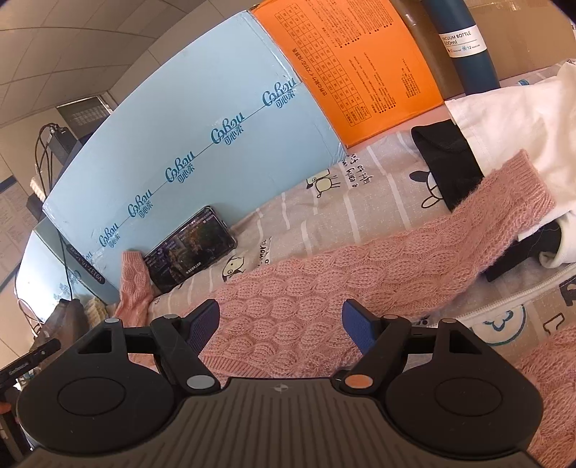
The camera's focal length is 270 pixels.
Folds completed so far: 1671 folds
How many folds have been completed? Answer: 1671 folds have been completed so far.
Quick one: the spot at pixel (239, 268) or the spot at pixel (471, 303), which is farther out from the camera? Answer: spot at pixel (239, 268)
With the dark blue bottle at pixel (464, 46) as zero, what's the depth of the orange box at pixel (360, 64) in cm? Leave out the unit. Answer: 11.0
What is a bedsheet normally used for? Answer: Covering a mattress
How far is the spot at pixel (127, 234) from where the picture was taken in cm? Leave out the unit. Answer: 38.6
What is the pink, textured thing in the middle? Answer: A piece of cloth
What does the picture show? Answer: A pink textured cloth lies on a printed sheet behind dark gripper fingers, with boxes, a dark blue cylinder and a white cloth around it.
